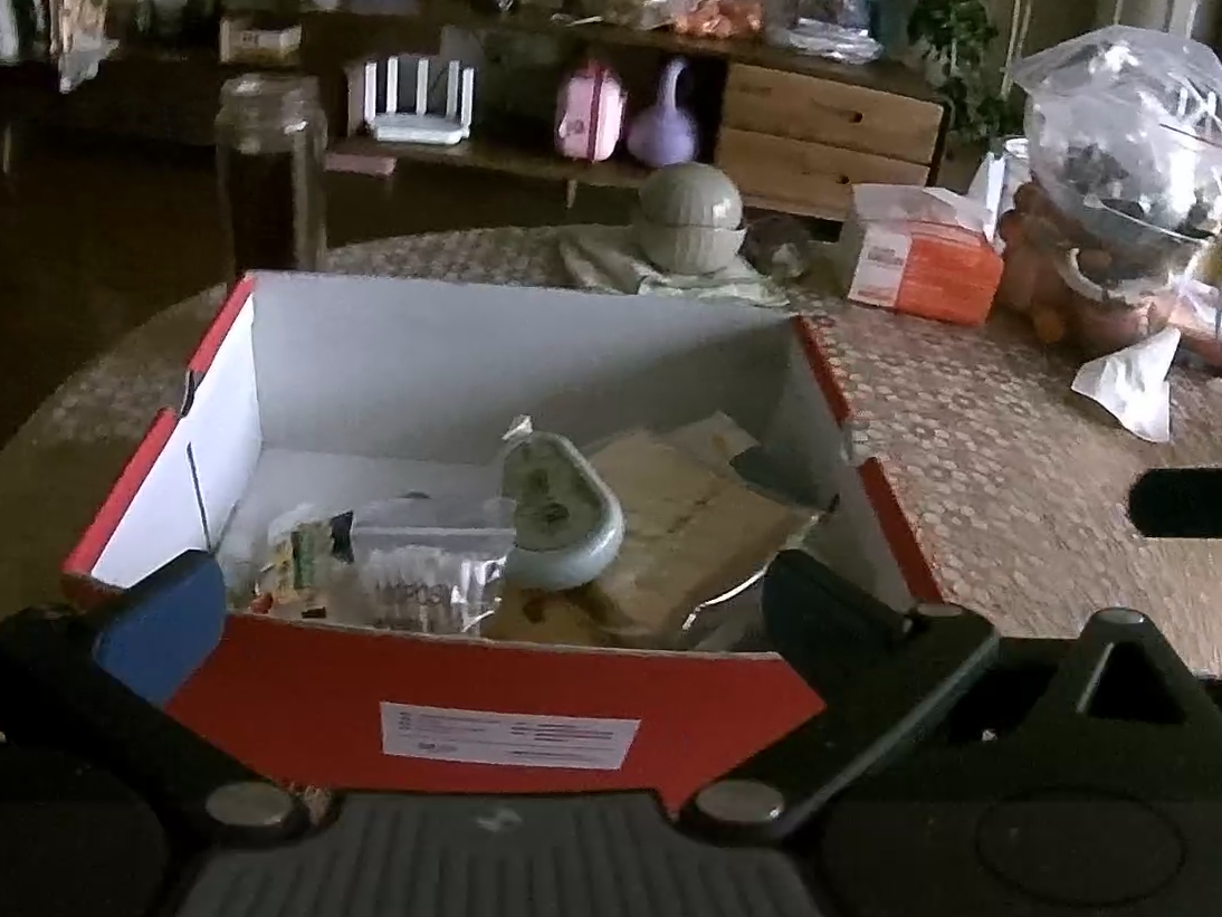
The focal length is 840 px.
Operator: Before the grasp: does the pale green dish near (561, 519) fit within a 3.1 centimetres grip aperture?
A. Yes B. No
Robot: B
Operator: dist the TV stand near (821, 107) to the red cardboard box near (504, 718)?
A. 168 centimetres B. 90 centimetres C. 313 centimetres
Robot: A
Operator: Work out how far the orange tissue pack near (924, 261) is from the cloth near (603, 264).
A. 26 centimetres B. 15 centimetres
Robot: A
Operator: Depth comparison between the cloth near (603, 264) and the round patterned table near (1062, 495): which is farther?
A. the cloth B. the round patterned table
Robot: A
